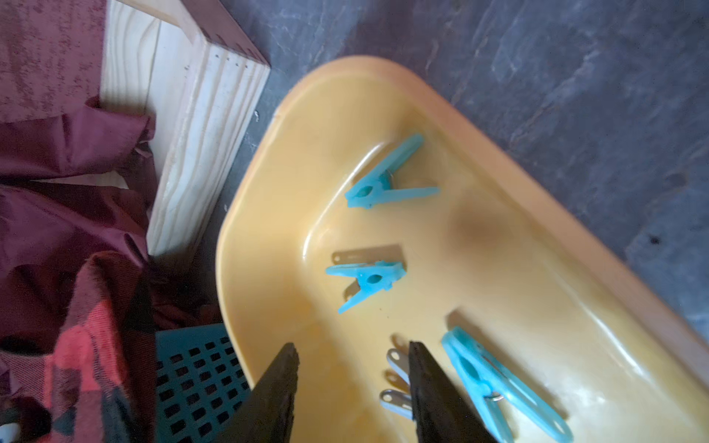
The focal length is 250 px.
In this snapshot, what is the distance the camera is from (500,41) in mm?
113

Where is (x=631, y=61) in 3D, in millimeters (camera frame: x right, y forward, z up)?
(103, 90, 53)

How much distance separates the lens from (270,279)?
0.578 feet

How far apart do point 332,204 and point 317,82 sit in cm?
8.7

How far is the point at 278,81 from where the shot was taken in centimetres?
20.4

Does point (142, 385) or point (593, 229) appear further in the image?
point (142, 385)

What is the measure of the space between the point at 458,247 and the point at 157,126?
16.65 inches

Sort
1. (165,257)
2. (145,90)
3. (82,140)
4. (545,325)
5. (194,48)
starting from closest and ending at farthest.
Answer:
(545,325) → (194,48) → (165,257) → (82,140) → (145,90)

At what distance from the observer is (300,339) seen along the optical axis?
6.67 inches

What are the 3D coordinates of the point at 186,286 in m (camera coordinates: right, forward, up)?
(-0.220, 0.334, -0.087)

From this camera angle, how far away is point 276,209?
154 millimetres

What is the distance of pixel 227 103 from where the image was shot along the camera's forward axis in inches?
8.12

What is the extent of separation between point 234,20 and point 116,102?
0.252m

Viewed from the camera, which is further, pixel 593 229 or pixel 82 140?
pixel 82 140

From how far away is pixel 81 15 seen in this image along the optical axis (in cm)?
30.3

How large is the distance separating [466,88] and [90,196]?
41.7 cm

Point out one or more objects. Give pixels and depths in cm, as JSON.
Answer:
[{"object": "yellow tray", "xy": [383, 65], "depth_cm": 7.9}]

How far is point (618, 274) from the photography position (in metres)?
0.051
